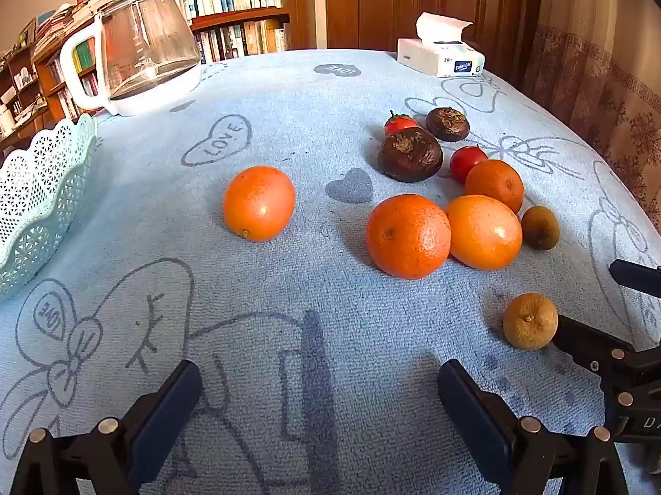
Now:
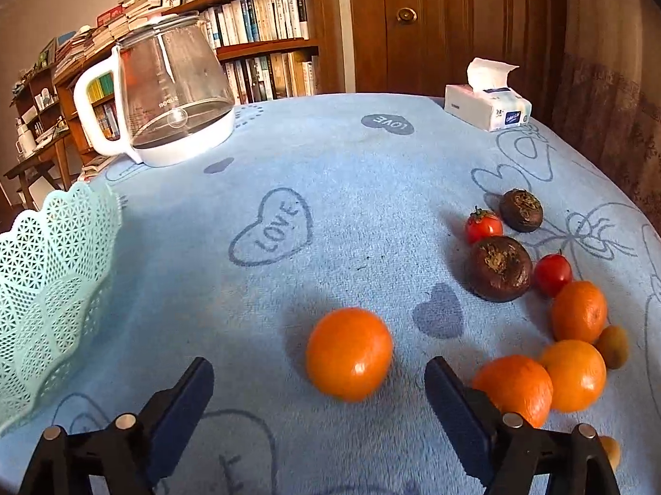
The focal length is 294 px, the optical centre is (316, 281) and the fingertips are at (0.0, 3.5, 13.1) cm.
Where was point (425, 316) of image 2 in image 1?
[337, 189]
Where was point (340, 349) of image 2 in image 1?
[248, 196]
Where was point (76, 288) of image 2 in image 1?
[54, 204]
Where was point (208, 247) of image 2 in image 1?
[165, 159]
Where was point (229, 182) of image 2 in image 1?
[189, 115]
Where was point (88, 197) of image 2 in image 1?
[70, 131]
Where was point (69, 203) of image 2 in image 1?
[54, 140]
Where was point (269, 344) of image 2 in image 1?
[201, 212]
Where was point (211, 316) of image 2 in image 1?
[159, 202]
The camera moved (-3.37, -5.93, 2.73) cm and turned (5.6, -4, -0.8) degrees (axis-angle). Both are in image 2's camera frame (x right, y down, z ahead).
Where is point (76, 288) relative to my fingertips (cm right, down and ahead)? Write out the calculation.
Same point in image 1: (54, 204)
Lens distortion: too large to triangulate
Estimated depth ≈ 17.6 cm
Right of the camera ≈ -19.1 cm
Down from the camera ≈ 0.6 cm
From the fingertips = (right, down, depth) - fingertips = (-19.1, 0.6, 17.6) - (0.0, 3.5, 13.1) = (-19.1, -2.9, 4.5) cm
Would the fingertips close on that exact spot? no
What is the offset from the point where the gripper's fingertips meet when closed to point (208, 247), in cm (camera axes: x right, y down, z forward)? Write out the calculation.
Same point in image 1: (165, 159)
Lens distortion: too large to triangulate
Estimated depth ≈ 19.9 cm
Right of the camera ≈ -7.7 cm
Down from the camera ≈ -2.4 cm
From the fingertips = (right, down, depth) - fingertips = (-7.7, -2.4, 19.9) - (0.0, 3.5, 13.1) = (-7.7, -5.9, 6.8) cm
Would the fingertips close on that exact spot? no
